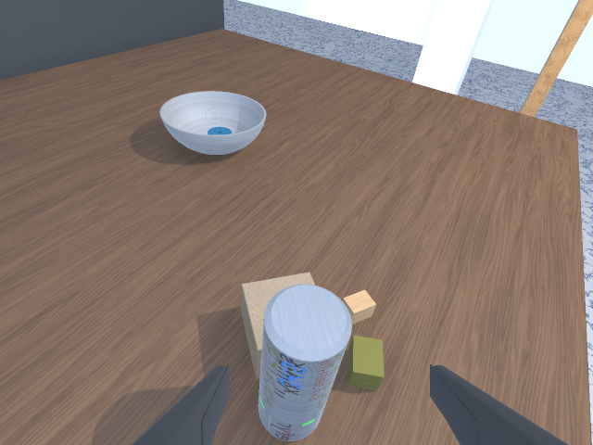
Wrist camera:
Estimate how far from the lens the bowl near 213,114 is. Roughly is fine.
64 centimetres.
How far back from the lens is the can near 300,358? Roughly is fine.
19 centimetres.
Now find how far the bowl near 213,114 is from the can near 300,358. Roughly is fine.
55 centimetres.
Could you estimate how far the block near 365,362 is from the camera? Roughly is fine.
31 centimetres.
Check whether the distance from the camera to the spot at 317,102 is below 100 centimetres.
Yes.
